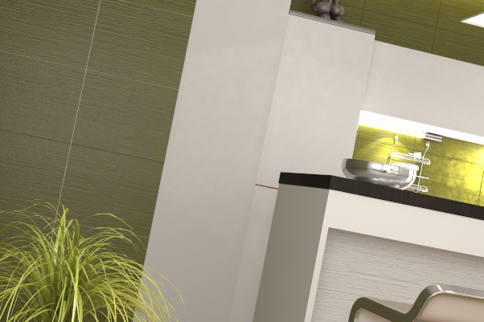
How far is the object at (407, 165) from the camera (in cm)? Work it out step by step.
Endpoints: (394, 162), (418, 168)
Physical size: about 15.7 cm
Size in the image = sqrt((418 - 394)^2 + (168 - 162)^2) = 25 px
Focal length: about 710 px
Distance = focal length * physical size / size in the image = 710 * 15.7 / 25 = 445.9 cm
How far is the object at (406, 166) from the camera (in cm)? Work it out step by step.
Endpoints: (394, 163), (418, 170)
Physical size: about 15.9 cm
Size in the image = sqrt((418 - 394)^2 + (170 - 163)^2) = 25 px
Distance = focal length * physical size / size in the image = 710 * 15.9 / 25 = 451.6 cm
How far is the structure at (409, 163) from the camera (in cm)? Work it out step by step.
Endpoints: (423, 138), (422, 193)
Physical size: about 35.7 cm
Size in the image = sqrt((423 - 422)^2 + (193 - 138)^2) = 55 px
Distance = focal length * physical size / size in the image = 710 * 35.7 / 55 = 460.9 cm
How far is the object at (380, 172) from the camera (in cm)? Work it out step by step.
Endpoints: (342, 171), (415, 176)
Physical size: about 31.6 cm
Size in the image = sqrt((415 - 342)^2 + (176 - 171)^2) = 73 px
Distance = focal length * physical size / size in the image = 710 * 31.6 / 73 = 307.3 cm
